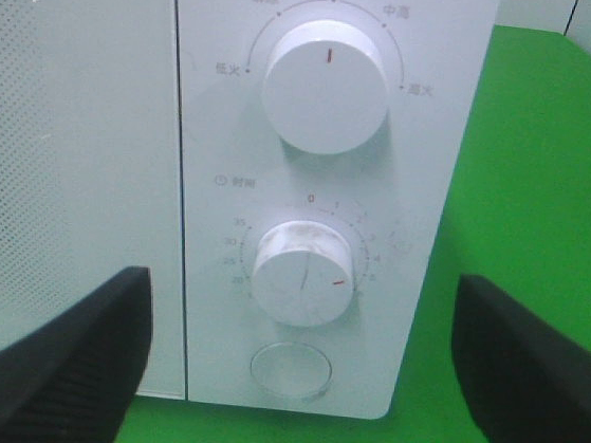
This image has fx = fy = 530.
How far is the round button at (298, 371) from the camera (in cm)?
23.2
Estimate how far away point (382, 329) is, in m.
0.22
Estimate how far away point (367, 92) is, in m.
0.15
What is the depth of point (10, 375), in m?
0.07
